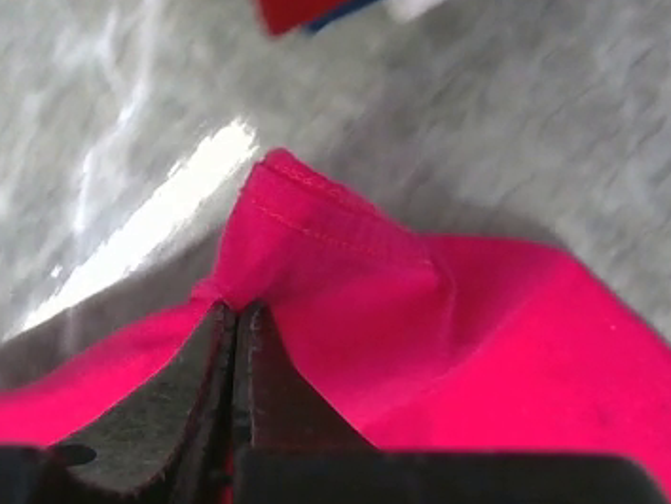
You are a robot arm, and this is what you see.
<question>How far does point (289, 78) lie from the point of view of this shot? (in m) A rough figure will do.</question>
<answer>Looks like 0.20 m.</answer>
<question>Depth reading at point (666, 381)? (in m) A rough figure will do.</question>
<answer>It's about 0.22 m away.</answer>
<question>how about point (347, 264), is it farther than 0.09 m from the camera</question>
<answer>Yes.</answer>
